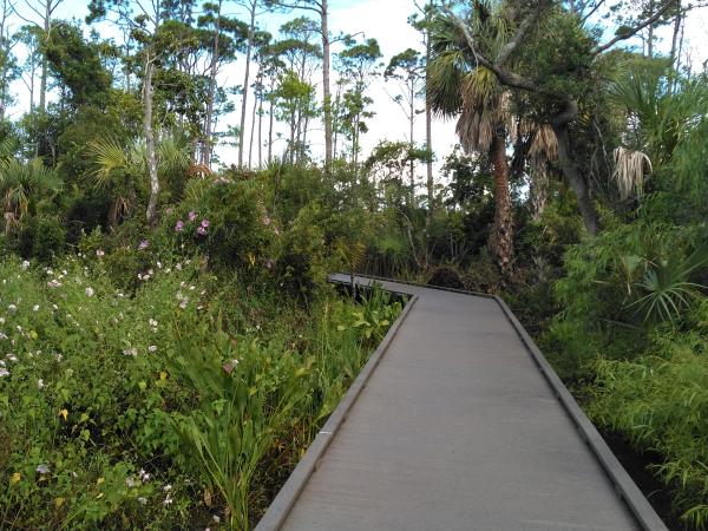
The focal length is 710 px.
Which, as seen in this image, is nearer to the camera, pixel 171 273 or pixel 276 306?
pixel 171 273

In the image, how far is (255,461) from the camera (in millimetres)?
4995

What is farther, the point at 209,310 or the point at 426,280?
the point at 426,280

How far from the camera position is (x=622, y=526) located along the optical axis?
324 centimetres

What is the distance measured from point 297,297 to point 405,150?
10.9m

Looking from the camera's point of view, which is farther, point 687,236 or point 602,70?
point 602,70

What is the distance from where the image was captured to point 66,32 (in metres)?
24.4

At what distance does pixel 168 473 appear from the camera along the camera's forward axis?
17.6ft

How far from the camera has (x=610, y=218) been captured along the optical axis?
32.8 ft

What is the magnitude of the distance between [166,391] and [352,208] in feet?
26.4

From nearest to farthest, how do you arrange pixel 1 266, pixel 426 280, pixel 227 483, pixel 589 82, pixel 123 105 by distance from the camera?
1. pixel 227 483
2. pixel 1 266
3. pixel 589 82
4. pixel 123 105
5. pixel 426 280

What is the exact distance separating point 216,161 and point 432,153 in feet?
51.2

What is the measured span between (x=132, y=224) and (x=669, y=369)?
322 inches

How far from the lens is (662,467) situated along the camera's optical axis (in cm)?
468

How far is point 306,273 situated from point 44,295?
3924mm

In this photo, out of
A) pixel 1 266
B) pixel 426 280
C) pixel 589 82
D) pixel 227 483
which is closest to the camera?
pixel 227 483

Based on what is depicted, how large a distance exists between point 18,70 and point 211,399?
38.4 meters

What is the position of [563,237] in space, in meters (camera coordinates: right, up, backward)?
(4.37, 0.58, -15.09)

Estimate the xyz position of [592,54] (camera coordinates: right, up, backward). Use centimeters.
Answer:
(348, 308, -1056)

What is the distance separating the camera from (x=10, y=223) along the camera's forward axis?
11.5 metres

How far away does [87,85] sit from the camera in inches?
947

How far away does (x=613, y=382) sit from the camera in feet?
20.5

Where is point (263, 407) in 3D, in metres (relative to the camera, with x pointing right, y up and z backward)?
(-0.77, -1.21, -5.99)
